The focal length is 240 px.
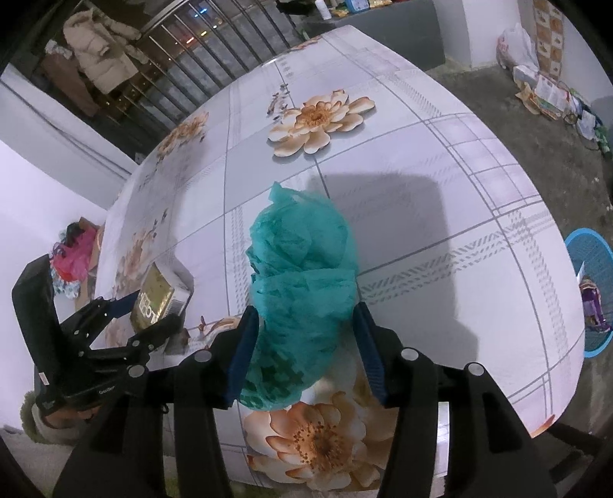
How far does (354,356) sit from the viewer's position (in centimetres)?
11.8

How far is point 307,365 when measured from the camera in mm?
102

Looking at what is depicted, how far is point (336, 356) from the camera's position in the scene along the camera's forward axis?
0.123 metres

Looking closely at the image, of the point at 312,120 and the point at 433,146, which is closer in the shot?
the point at 433,146

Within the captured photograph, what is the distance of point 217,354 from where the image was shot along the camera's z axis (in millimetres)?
76

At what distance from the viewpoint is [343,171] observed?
170 mm

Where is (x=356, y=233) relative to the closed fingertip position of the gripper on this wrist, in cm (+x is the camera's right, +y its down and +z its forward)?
(3.2, -4.9, 1.8)

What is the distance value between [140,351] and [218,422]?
0.080 metres

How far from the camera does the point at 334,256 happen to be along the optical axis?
4.28 inches

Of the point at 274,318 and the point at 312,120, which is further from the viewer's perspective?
the point at 312,120

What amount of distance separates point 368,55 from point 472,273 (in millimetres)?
301

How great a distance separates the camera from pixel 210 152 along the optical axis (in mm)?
281

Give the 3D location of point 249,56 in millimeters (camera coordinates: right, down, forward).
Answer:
(-516, -1830, 1584)

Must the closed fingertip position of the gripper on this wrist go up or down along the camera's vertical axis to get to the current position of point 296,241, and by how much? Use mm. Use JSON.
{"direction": "up", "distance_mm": 41}

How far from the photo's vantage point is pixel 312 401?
0.383 feet

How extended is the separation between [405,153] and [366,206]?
5.5cm

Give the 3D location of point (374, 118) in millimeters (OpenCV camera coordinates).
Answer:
(62, -119, 178)

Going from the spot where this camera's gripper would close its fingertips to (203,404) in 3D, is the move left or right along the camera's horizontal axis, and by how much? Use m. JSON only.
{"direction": "left", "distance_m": 0.030}

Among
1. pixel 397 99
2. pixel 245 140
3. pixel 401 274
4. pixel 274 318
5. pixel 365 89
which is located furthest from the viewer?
pixel 245 140

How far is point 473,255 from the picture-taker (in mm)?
109

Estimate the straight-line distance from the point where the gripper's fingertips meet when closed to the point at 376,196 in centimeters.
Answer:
9.0

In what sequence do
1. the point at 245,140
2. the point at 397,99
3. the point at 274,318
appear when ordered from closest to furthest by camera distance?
the point at 274,318
the point at 397,99
the point at 245,140

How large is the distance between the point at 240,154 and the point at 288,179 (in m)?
0.091

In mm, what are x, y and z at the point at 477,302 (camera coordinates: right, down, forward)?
(93, 26, 100)

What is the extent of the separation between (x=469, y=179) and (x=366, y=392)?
0.147 metres

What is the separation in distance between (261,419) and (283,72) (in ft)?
1.380
